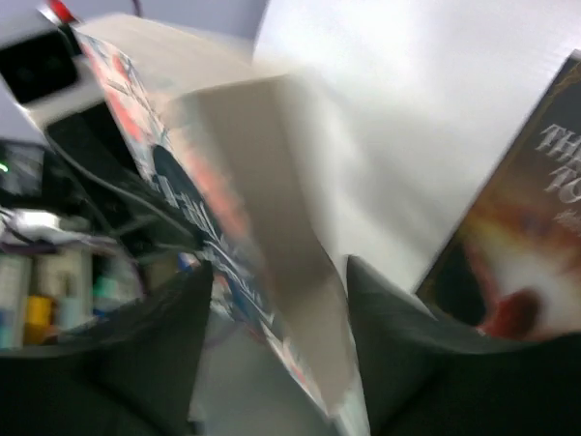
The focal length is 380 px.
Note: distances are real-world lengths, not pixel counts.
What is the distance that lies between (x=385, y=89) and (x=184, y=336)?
0.34 metres

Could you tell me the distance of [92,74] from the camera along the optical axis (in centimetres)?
25.0

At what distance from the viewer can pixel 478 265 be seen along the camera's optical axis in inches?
10.86

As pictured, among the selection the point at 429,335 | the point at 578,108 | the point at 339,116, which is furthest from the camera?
the point at 339,116

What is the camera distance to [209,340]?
2.357 ft

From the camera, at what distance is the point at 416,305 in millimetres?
93

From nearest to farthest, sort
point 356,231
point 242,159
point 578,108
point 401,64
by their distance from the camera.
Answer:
point 242,159 < point 578,108 < point 401,64 < point 356,231

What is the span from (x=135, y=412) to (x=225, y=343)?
616mm

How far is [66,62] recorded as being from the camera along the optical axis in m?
0.24

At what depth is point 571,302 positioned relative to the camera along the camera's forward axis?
0.22 meters

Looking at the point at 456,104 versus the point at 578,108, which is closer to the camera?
the point at 578,108

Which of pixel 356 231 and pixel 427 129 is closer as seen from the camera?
pixel 427 129

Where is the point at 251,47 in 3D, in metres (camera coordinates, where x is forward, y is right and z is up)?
(0.675, -0.069, 0.304)

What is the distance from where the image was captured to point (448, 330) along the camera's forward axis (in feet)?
0.25

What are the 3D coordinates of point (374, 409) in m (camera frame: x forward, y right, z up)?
(0.099, 0.022, -0.050)

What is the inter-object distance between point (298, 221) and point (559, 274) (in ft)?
0.61

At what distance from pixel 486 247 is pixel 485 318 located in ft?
0.16

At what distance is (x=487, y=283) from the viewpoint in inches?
10.57

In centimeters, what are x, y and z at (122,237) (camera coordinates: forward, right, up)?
(23.9, -10.6, -1.2)

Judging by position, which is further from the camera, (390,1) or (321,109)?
(321,109)

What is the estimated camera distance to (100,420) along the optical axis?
6.4 centimetres

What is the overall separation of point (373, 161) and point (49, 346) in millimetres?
351

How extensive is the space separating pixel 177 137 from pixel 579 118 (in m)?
0.23
